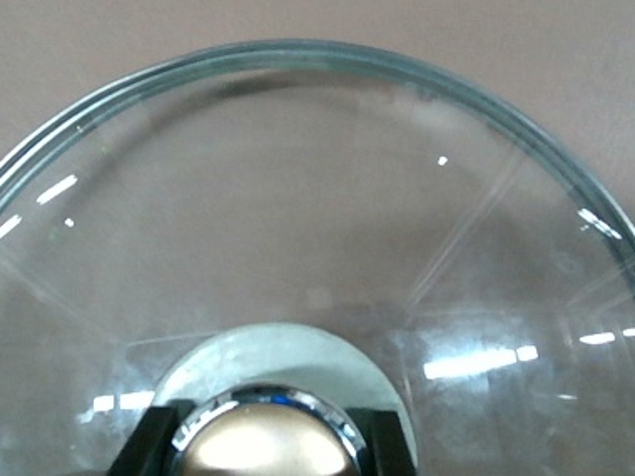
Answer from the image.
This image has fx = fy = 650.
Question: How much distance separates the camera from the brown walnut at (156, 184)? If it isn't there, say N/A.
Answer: N/A

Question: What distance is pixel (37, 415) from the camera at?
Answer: 0.219m

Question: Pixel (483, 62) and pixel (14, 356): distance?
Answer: 0.194m

